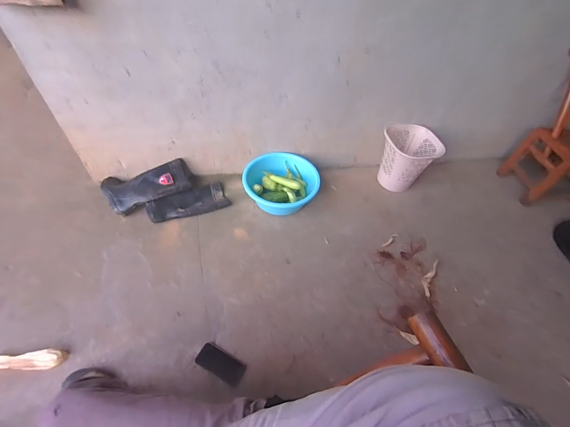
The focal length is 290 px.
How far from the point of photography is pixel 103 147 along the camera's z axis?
1.264m

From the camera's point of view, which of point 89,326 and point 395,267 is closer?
point 89,326

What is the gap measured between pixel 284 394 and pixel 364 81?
50.23 inches

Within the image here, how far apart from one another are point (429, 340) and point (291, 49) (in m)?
1.095

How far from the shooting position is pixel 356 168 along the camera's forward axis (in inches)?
62.93

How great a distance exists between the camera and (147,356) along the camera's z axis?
969 millimetres

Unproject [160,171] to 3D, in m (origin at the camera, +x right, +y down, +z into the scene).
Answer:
(-0.593, -0.203, 1.379)

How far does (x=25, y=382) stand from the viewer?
0.878 metres

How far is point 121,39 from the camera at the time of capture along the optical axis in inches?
38.98

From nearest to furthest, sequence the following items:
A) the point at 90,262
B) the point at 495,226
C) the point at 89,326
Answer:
the point at 89,326, the point at 90,262, the point at 495,226

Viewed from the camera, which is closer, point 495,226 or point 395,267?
point 395,267

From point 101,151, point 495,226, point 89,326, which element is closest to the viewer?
point 89,326

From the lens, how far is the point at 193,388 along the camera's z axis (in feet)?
3.013

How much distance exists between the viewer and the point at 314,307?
110.9 centimetres

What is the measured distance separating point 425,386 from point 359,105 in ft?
4.405

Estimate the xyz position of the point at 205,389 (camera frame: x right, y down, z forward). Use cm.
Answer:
(-25.2, 55.8, 91.2)

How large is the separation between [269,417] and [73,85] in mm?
1241

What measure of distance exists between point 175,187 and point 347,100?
88.6 cm

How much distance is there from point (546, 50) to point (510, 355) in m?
1.335

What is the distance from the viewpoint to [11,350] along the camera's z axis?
928 mm

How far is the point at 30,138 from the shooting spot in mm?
1559

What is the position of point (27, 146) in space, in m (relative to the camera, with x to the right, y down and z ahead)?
(-1.360, -0.355, 1.524)

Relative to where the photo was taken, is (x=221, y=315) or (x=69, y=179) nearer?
(x=221, y=315)
